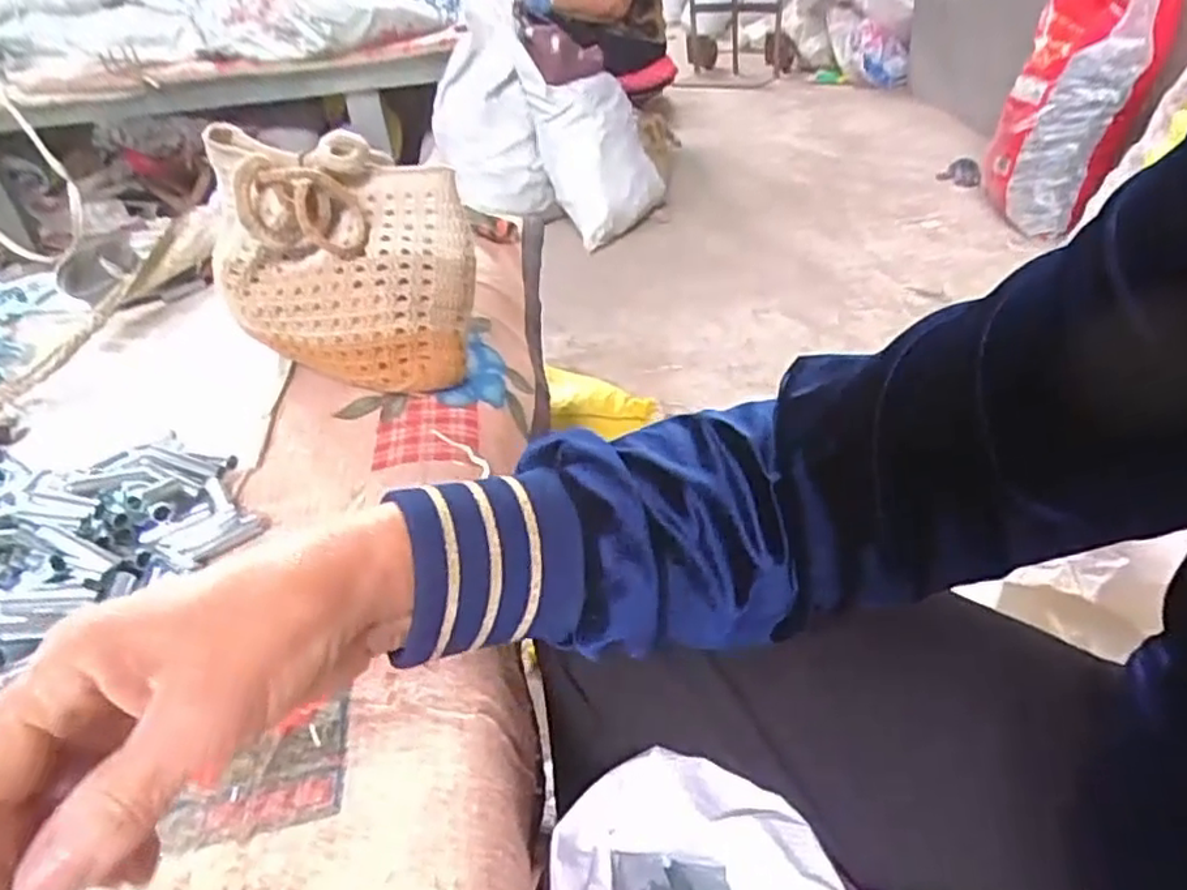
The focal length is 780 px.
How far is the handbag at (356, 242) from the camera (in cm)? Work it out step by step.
Endpoints: (212, 258), (475, 258)
Physical size ≈ 19.8 cm
Apparent size = 475 - 212 = 263 px
Depth = focal length × physical size / apparent size = 780 × 19.8 / 263 = 58.7 cm
